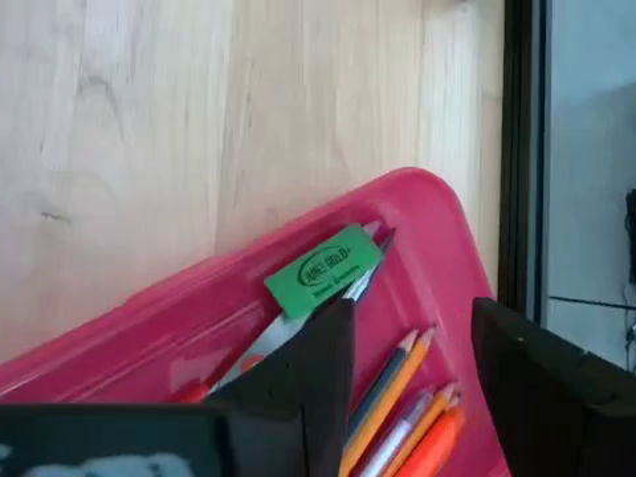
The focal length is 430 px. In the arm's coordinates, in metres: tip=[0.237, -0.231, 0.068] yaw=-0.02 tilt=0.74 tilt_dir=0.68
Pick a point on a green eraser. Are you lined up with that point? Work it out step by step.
Green eraser: at (323, 270)
Going straight down, the gripper lands at: (305, 301)
Offset right in the picture ≈ 0.007 m
Offset up in the picture ≈ 0.012 m
Picture right, in the arm's axes = (cos(yaw), sin(yaw)) = (cos(-0.02), sin(-0.02)) = (1.000, -0.020)
Picture up, in the arm's axes = (-sin(yaw), cos(yaw)) = (0.020, 1.000)
Move = offset right × picture right + offset up × picture up = 0.007 × (1.000, -0.020) + 0.012 × (0.020, 1.000) = (0.007, 0.012) m
New position = tip + move = (0.237, -0.231) + (0.007, 0.012) = (0.244, -0.219) m
Distance to move = √(0.007² + 0.012²) = 0.014 m
Lined up (within 0.02 m)? 0.014 < 0.02, so yes
